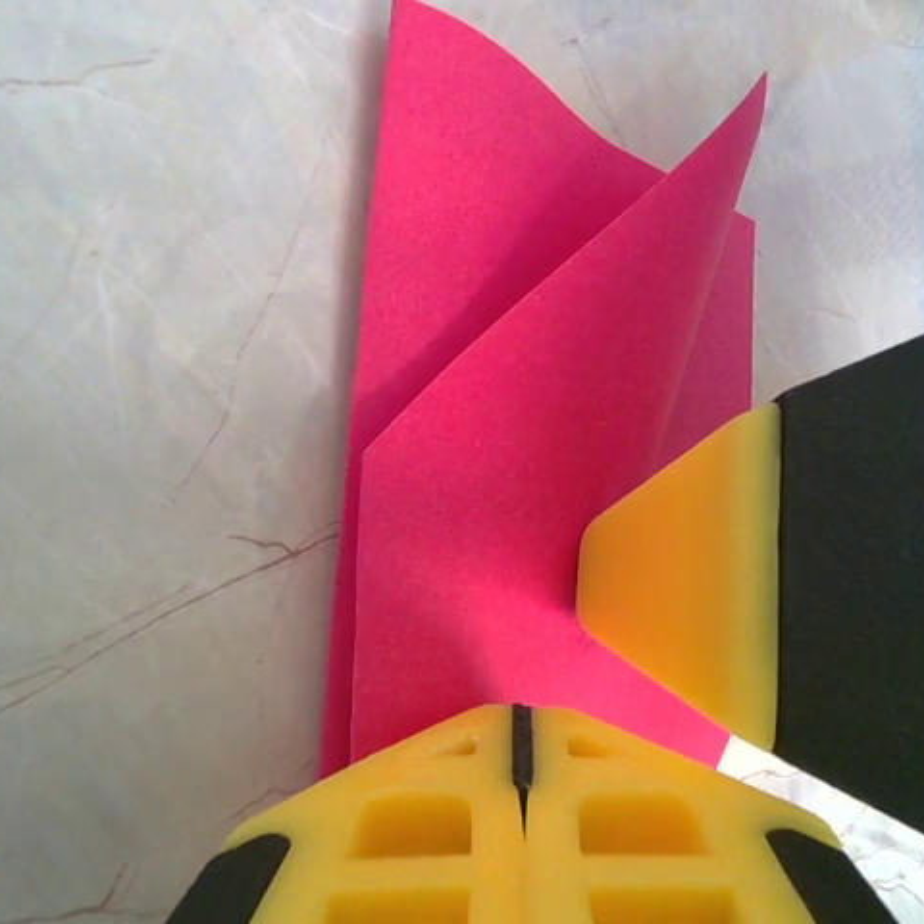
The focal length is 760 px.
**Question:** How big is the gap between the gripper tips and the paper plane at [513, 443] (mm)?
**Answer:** 40 millimeters

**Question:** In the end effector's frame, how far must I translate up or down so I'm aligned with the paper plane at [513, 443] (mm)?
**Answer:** 29 millimeters up

